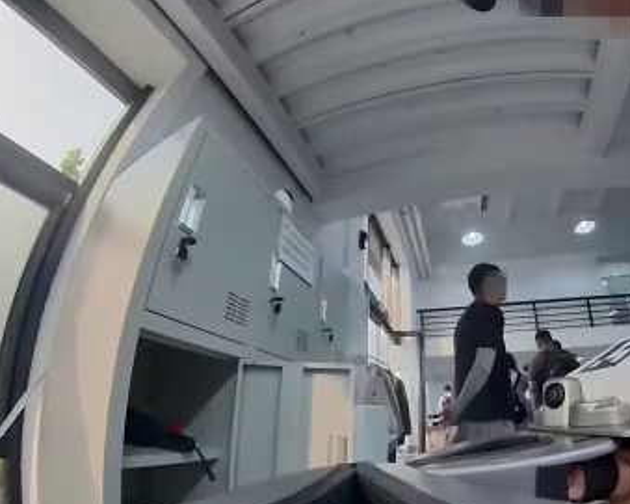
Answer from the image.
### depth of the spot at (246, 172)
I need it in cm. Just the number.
78

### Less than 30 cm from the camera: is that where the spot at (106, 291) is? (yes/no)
no

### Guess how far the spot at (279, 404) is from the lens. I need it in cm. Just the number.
55

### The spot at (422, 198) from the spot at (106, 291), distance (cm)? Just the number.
198

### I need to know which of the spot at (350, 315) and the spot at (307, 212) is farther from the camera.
spot at (307, 212)

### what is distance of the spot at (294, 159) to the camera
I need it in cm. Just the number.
198

